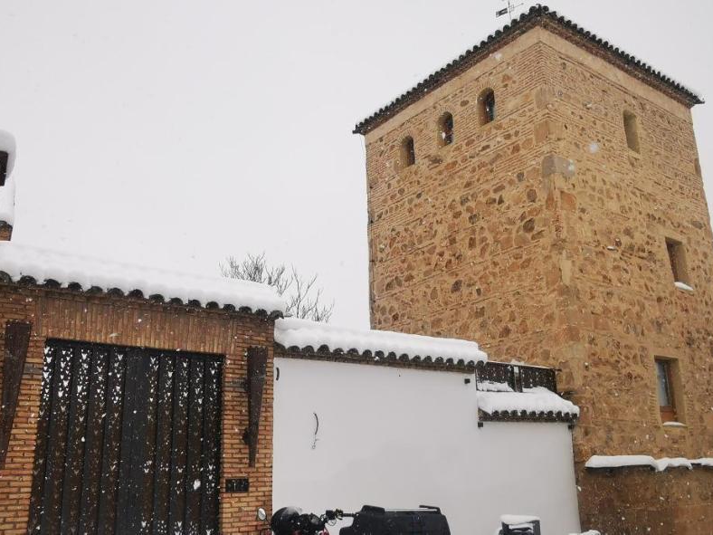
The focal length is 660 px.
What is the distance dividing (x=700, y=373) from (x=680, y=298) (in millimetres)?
1311

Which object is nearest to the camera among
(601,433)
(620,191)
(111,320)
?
(111,320)

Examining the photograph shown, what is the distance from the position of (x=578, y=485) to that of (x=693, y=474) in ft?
8.10

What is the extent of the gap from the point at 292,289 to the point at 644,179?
61.1ft

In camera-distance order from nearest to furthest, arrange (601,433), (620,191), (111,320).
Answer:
(111,320) → (601,433) → (620,191)

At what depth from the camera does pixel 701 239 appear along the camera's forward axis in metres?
12.6

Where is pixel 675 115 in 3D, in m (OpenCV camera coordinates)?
(6.30, -3.00, 13.20)

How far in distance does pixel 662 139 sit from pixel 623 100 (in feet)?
3.93

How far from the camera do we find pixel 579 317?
996 cm

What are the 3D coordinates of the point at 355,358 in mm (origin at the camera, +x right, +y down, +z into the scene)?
(-16, 1016, 7368)

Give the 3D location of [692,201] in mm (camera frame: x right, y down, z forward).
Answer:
(6390, -1256, 12716)

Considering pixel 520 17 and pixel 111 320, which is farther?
pixel 520 17

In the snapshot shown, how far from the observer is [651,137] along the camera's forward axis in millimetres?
12468

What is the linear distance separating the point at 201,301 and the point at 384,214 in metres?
7.66

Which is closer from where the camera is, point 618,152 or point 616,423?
point 616,423

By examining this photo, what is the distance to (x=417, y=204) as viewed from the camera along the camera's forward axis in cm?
1279

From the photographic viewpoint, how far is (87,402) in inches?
228

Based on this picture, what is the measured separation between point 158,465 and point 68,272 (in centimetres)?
191

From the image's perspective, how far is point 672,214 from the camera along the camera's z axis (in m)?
12.2

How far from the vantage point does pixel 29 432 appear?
532 centimetres

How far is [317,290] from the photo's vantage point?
2918 centimetres

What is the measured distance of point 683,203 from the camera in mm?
12485
